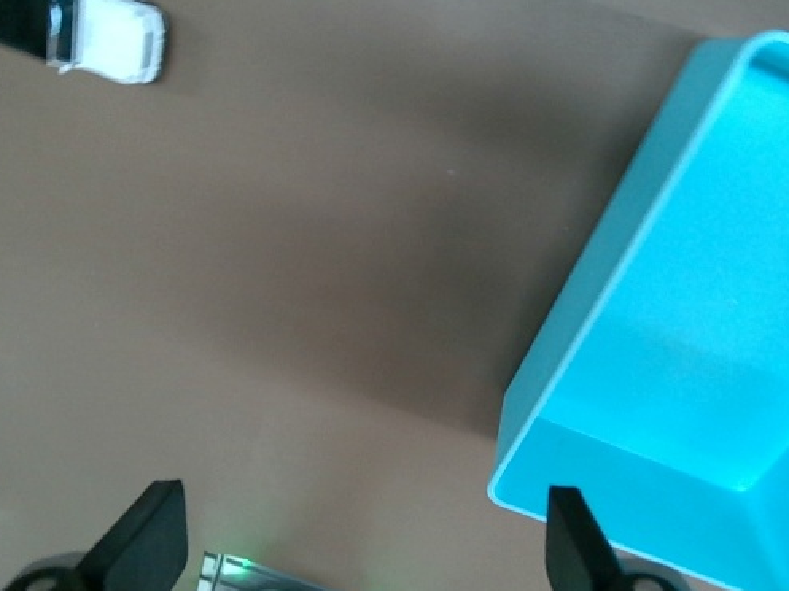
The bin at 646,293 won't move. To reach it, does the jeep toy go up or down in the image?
Down.
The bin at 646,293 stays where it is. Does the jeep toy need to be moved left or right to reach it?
Right.
